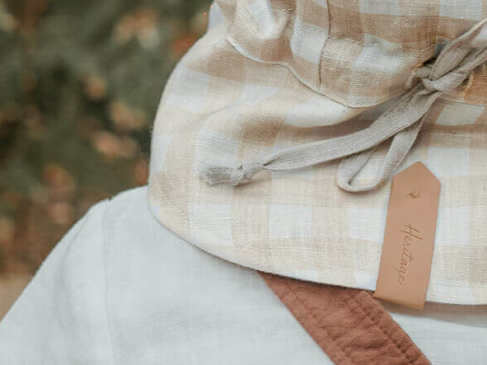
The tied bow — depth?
It's 56.6 cm away.
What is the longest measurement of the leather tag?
Maybe 5.2 cm.
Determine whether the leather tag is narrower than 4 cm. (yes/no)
yes
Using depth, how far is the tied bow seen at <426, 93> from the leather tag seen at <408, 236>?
My estimate is 5.4 cm.
